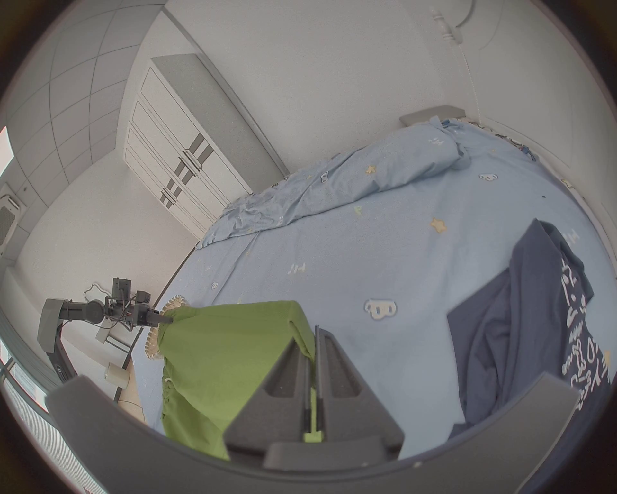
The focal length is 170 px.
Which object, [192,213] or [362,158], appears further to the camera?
[192,213]

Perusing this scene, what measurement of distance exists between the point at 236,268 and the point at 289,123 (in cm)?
134.7

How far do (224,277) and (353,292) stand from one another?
0.507 meters

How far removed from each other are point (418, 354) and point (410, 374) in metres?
0.028

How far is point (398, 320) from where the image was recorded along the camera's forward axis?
0.706ft

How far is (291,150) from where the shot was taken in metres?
1.454

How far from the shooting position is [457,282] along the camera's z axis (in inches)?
7.76

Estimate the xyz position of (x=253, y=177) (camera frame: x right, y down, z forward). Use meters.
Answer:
(-0.459, -0.594, 1.316)

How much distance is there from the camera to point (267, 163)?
1.484 m

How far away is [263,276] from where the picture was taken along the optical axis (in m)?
0.468

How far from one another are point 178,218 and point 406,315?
2.667m

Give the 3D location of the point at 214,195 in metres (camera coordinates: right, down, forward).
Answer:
(-0.897, -0.506, 1.437)

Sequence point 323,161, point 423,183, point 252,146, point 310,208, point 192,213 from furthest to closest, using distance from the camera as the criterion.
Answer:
1. point 192,213
2. point 252,146
3. point 323,161
4. point 310,208
5. point 423,183

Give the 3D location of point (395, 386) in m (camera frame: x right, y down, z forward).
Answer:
(0.112, 0.177, 0.158)

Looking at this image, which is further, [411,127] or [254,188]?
[254,188]

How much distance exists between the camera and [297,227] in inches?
22.02

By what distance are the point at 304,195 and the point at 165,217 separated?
2685 mm

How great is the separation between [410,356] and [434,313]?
7.0cm

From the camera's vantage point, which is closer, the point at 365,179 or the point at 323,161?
the point at 365,179

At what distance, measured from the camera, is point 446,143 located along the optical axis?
33.5 cm

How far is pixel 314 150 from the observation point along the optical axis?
1.392m

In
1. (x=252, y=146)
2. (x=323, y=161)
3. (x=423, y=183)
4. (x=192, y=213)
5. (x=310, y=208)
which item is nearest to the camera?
(x=423, y=183)

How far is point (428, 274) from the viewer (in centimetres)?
23.3
